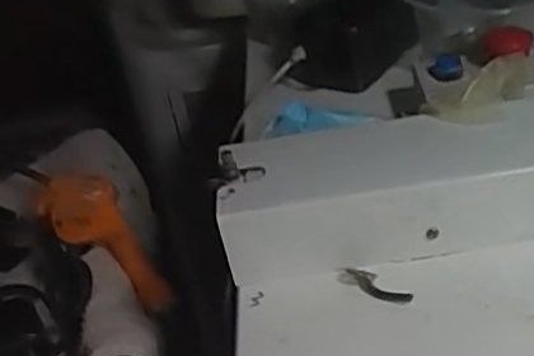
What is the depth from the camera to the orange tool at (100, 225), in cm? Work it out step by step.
Edges: (56, 175), (163, 311)
Real span parallel to the image plane ~ 12.3 cm
Apparent span = sqrt((163 - 56)**2 + (311 - 175)**2) = 173 px
Focal length ~ 770 px
Depth = focal length * real span / apparent span = 770 * 12.3 / 173 = 54.7 cm
